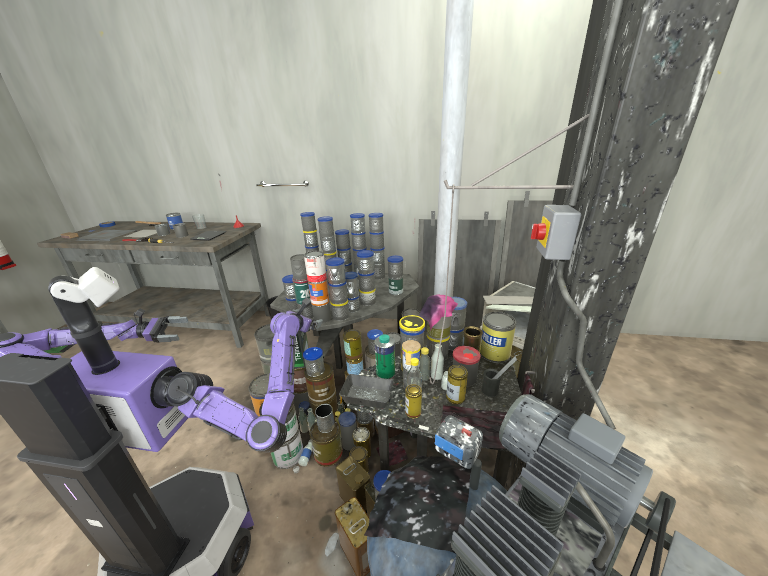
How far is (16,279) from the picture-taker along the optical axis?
2703 millimetres

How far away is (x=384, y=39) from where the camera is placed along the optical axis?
6.687ft

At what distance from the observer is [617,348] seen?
2.478 m

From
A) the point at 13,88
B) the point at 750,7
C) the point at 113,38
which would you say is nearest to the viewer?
the point at 750,7

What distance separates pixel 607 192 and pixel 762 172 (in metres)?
2.348

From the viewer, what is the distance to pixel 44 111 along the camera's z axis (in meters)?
2.631

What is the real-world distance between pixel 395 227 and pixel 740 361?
2.709 meters

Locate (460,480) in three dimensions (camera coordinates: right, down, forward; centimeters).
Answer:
(23.2, 58.4, 96.2)

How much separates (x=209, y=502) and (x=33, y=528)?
0.941 metres

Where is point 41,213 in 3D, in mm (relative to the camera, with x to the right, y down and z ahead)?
(-3080, -670, 2853)

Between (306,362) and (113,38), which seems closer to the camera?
(306,362)

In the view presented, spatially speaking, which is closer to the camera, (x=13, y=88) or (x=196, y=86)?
(x=196, y=86)

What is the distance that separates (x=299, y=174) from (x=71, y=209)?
2.366 m

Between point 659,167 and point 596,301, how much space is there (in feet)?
1.117

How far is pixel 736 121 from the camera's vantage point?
6.336ft

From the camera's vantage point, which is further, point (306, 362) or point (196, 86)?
point (196, 86)

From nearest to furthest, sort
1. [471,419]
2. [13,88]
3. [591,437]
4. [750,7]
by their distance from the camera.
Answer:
1. [591,437]
2. [471,419]
3. [750,7]
4. [13,88]

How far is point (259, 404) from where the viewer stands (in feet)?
5.536

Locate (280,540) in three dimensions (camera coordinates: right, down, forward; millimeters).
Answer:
(-450, 1099, 1380)

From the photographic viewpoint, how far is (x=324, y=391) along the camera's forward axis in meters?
1.775

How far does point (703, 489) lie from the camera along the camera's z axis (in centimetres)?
151.4

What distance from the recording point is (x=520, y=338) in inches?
83.02

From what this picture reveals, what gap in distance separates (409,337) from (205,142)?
2.381m
